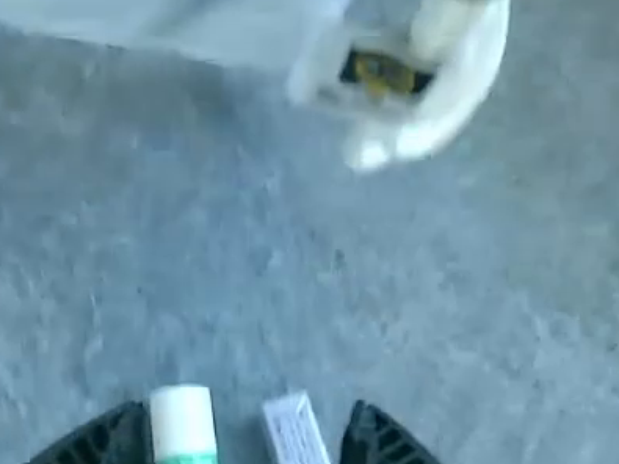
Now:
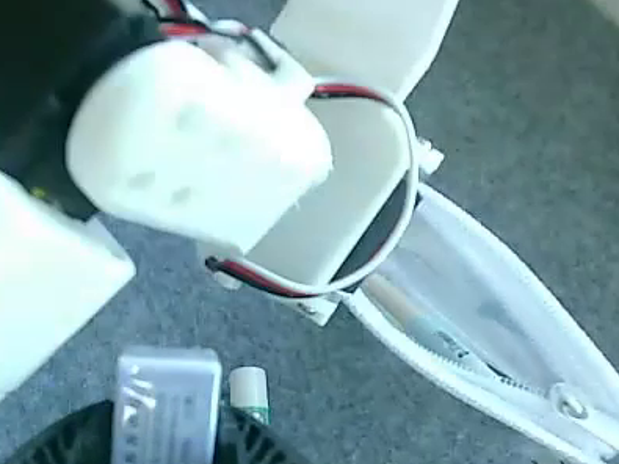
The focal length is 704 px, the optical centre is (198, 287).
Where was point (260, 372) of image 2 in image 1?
[203, 380]
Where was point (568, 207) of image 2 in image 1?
out of view
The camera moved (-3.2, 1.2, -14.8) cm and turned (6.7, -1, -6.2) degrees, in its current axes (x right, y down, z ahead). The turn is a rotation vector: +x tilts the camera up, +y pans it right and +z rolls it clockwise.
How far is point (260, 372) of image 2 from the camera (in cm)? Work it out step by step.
Match in image 1: (203, 380)
Lens distortion: small
Without the rotation = (203, 380) rotated by (-6.7, 1, 6.2) degrees = (201, 466)
Parallax in y = 466 - 372 = 94 px
Pixels from centre = 466 - 287 = 179 px
Depth = (focal length * move down - pixels from centre * move ahead) / parallax = (704 * 1.2 - 179 * (-14.8)) / 94 = (844.8 - (-2649.2)) / 94 = 3494 / 94 = 37.2 cm
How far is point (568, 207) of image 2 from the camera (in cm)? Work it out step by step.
Match in image 1: out of view, so can't triangulate
Estimated depth ≈ 43.8 cm
